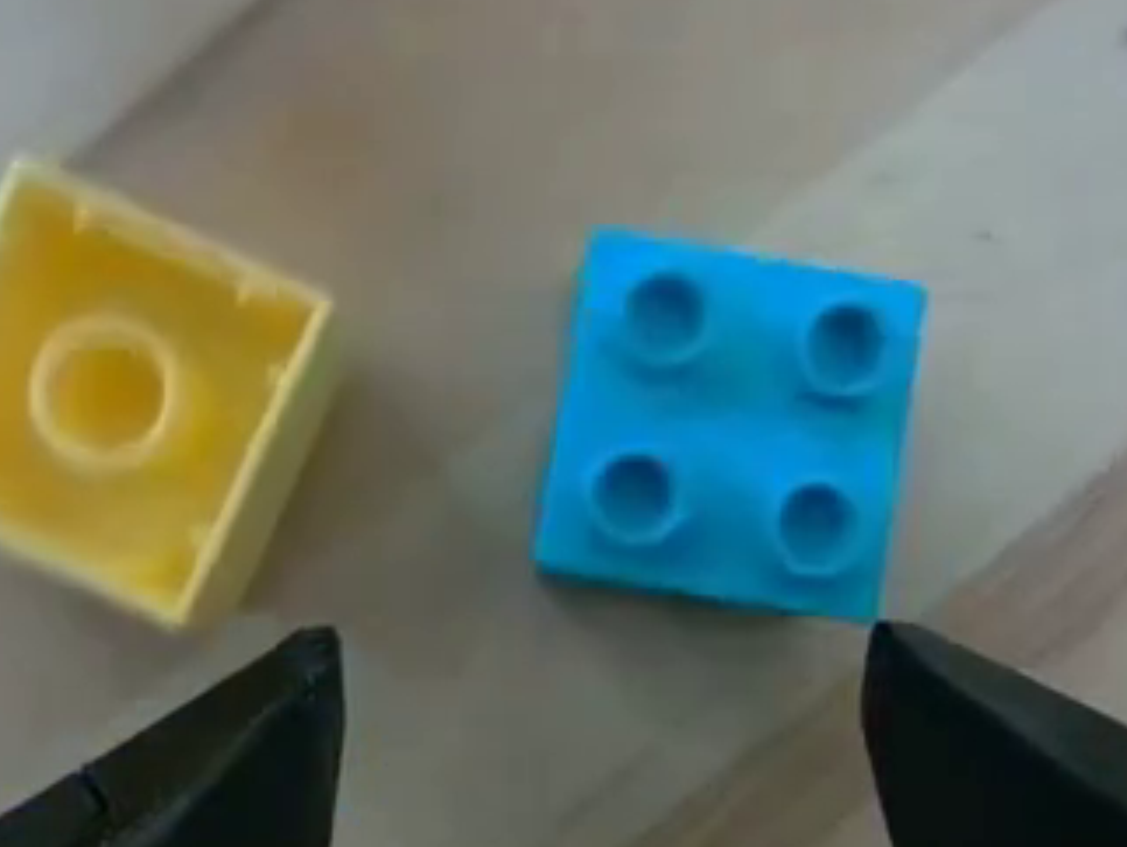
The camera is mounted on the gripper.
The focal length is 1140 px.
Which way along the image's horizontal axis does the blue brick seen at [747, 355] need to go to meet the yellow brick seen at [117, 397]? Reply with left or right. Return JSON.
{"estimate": "left"}

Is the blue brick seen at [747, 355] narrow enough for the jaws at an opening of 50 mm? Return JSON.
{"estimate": true}

